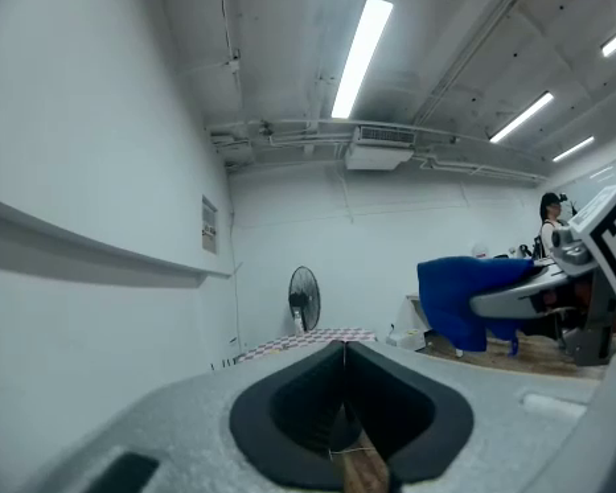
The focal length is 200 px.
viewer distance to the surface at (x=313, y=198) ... 303.2 centimeters
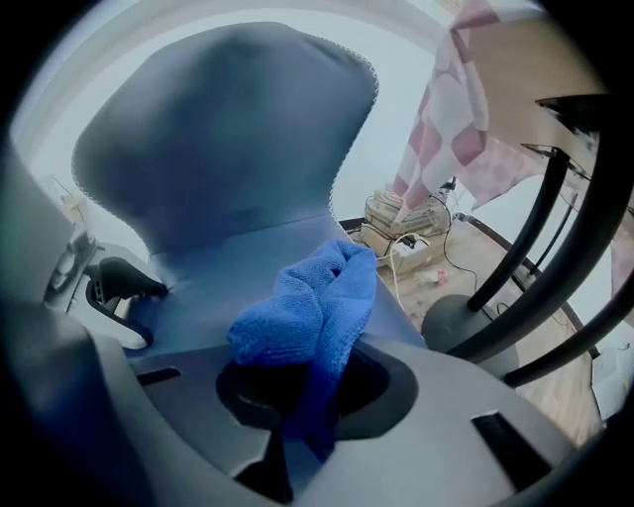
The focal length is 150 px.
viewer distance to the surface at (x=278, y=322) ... 6.8 centimeters
